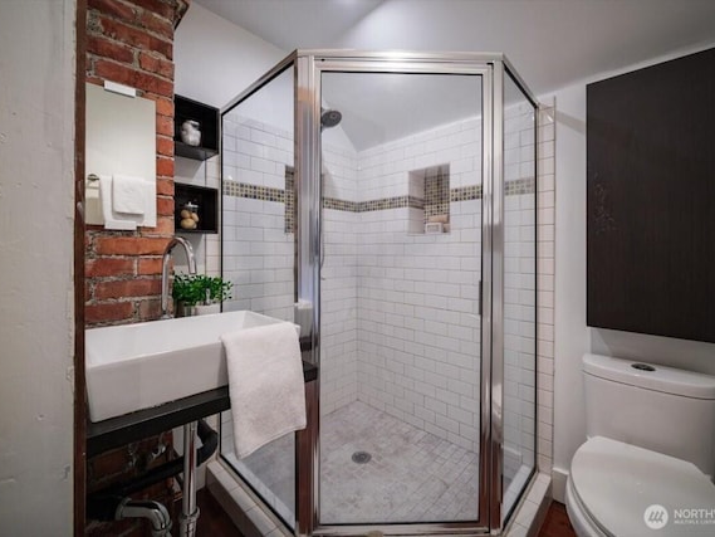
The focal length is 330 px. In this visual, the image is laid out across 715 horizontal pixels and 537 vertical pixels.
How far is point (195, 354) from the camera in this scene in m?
0.95

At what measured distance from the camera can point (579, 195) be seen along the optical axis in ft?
5.46

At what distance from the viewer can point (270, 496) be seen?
4.93 ft

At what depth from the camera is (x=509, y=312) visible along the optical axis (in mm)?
1508

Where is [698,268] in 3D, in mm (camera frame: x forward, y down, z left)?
(1316, 0, -1394)

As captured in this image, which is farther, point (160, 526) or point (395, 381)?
point (395, 381)

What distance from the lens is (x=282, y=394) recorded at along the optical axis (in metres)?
1.07

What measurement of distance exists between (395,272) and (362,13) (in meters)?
1.46

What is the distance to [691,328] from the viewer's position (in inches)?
52.4

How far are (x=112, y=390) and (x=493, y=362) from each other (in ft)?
4.35

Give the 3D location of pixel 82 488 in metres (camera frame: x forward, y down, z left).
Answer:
(0.47, 0.31, 0.39)

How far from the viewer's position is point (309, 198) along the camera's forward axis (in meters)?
1.35

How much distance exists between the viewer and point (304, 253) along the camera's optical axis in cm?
135

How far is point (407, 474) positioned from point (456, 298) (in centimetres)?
98

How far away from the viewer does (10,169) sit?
0.41 m

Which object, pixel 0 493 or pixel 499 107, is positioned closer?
pixel 0 493

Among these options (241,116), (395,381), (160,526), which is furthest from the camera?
(395,381)

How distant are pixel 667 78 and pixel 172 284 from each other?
230cm

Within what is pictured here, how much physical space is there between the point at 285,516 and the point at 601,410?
1.48 meters

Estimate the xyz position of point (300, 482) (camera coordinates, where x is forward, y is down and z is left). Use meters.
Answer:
(1.35, 0.88, 0.23)

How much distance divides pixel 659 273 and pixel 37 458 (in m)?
1.98

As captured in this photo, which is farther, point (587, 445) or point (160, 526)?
point (587, 445)

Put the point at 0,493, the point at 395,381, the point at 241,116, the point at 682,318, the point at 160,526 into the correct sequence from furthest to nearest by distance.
the point at 395,381
the point at 241,116
the point at 682,318
the point at 160,526
the point at 0,493
